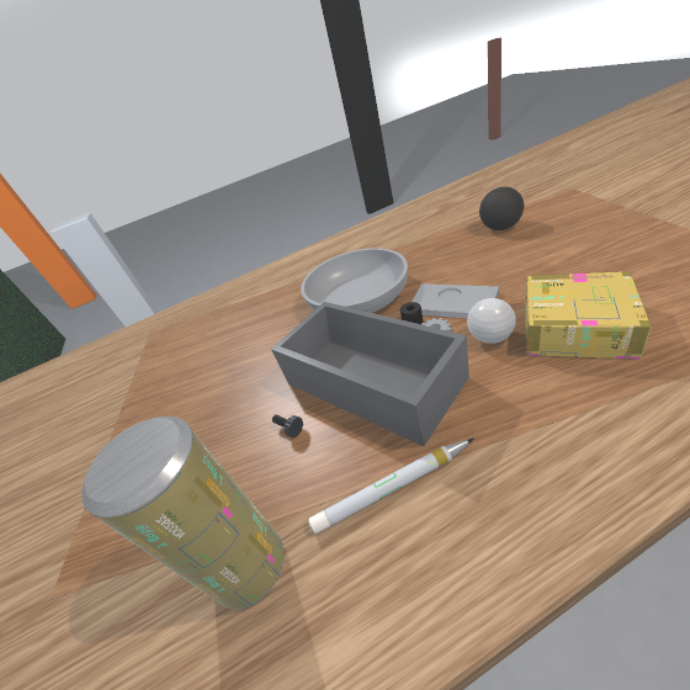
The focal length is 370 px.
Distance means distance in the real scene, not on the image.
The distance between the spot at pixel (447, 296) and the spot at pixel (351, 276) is 15 centimetres.
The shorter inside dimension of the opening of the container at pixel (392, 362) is 7 centimetres.
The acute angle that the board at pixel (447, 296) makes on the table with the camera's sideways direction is 27 degrees.
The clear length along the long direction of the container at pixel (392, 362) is 15 centimetres.
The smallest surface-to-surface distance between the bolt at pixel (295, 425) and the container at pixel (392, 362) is 3 centimetres.
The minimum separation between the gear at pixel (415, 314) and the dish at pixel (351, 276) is 2 centimetres.
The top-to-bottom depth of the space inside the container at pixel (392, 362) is 4 centimetres.
